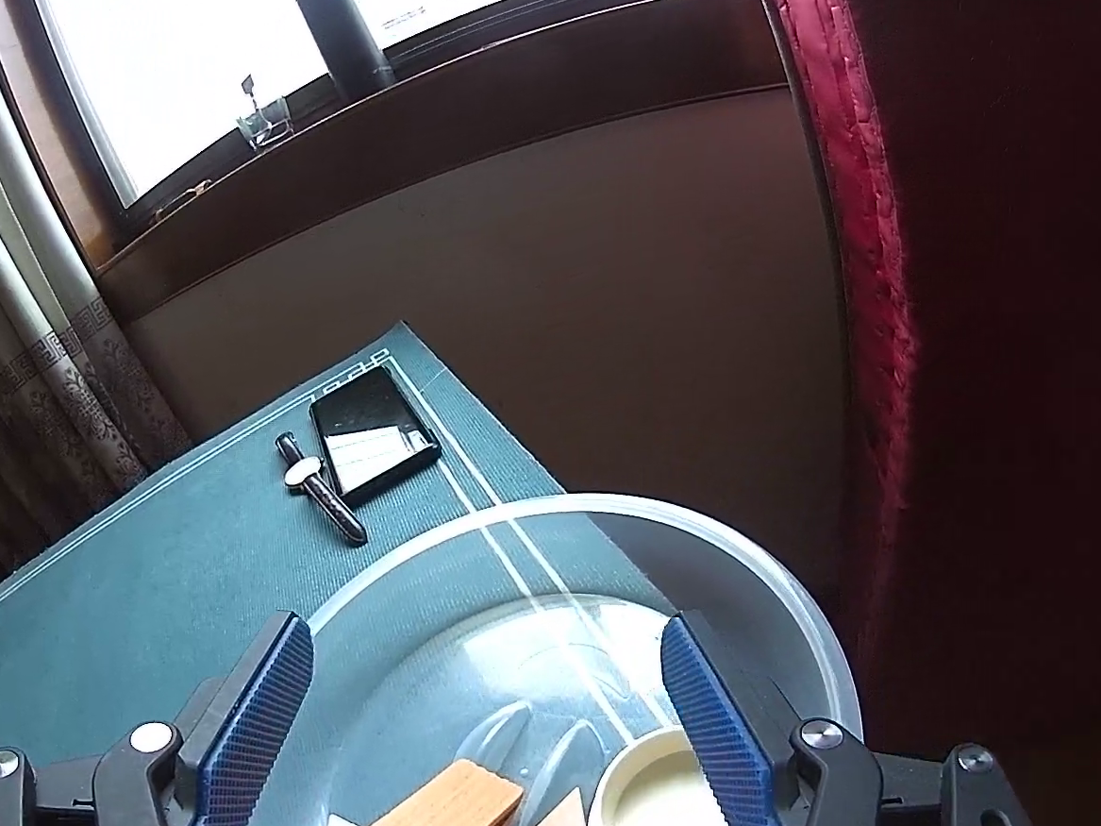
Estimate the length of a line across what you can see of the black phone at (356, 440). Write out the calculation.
True size ≈ 7.4 cm
Endpoints: (323, 458), (412, 410)
Size in the image = √((412 − 323)² + (458 − 410)²) = 101 px
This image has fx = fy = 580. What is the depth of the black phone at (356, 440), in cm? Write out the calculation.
Depth = focal length × true size ÷ size in the image = 580 × 7.4 ÷ 101 = 42.5 cm
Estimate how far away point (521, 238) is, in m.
0.61
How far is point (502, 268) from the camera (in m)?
0.63
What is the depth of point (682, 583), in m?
0.22
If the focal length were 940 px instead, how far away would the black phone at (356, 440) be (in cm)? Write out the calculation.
Depth = focal length × true size ÷ size in the image = 940 × 7.4 ÷ 101 = 68.9 cm
